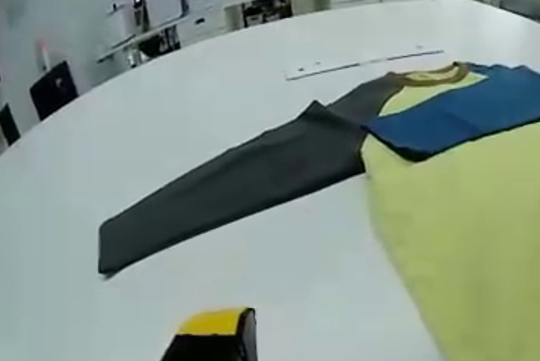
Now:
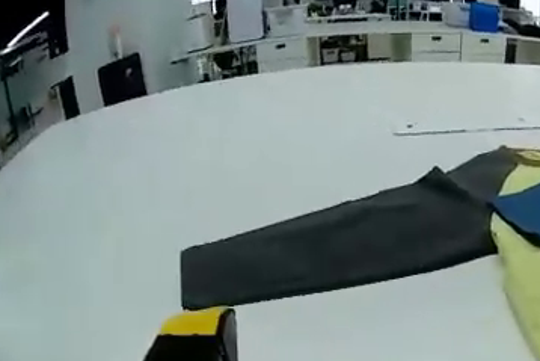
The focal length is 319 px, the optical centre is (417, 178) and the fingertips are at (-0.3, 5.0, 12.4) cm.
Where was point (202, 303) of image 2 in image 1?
[115, 265]
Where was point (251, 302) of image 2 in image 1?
[153, 254]
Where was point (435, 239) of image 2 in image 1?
[307, 167]
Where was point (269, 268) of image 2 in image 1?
[166, 221]
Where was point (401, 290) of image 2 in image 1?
[272, 219]
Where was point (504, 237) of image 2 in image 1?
[373, 155]
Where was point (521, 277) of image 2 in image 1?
[387, 192]
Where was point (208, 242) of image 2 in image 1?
[121, 212]
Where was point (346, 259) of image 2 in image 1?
[228, 199]
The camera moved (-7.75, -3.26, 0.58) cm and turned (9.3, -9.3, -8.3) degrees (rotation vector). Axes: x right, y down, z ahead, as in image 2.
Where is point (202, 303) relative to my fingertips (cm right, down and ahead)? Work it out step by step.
Same point in image 1: (115, 265)
Lens distortion: too large to triangulate
Depth ≈ 21.5 cm
Right of the camera ≈ -18.7 cm
Down from the camera ≈ 10.8 cm
Offset = (right, down, depth) - fingertips = (-18.7, 10.8, 21.5) - (-0.3, 5.0, 12.4) = (-18.4, 5.8, 9.1) cm
Would the fingertips close on that exact spot? no
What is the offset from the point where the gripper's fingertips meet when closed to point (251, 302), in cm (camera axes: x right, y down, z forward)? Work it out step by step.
Same point in image 1: (153, 254)
Lens distortion: too large to triangulate
Depth ≈ 22.9 cm
Right of the camera ≈ -14.1 cm
Down from the camera ≈ 10.5 cm
Offset = (right, down, depth) - fingertips = (-14.1, 10.5, 22.9) - (-0.3, 5.0, 12.4) = (-13.8, 5.5, 10.5) cm
Would the fingertips close on that exact spot? no
